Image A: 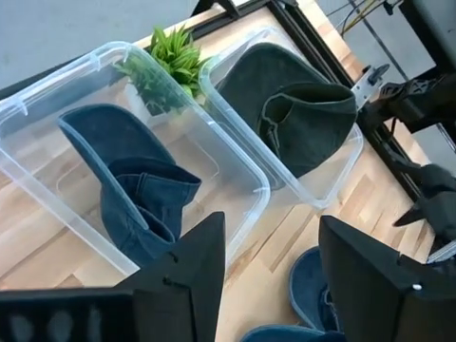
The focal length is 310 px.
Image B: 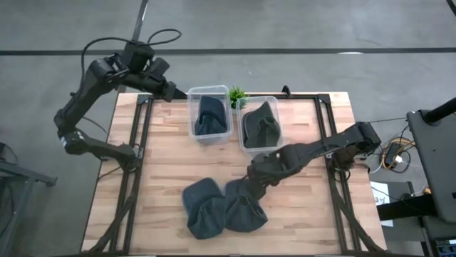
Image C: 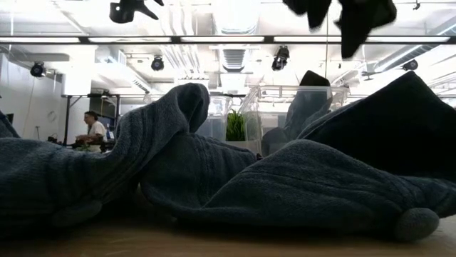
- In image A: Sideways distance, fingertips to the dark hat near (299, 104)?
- 6.6 centimeters right
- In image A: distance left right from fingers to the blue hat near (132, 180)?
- 16.0 centimeters left
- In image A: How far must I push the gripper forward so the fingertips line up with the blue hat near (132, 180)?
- ~27.0 centimeters
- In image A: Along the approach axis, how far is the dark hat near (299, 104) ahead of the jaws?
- ~39.1 centimeters
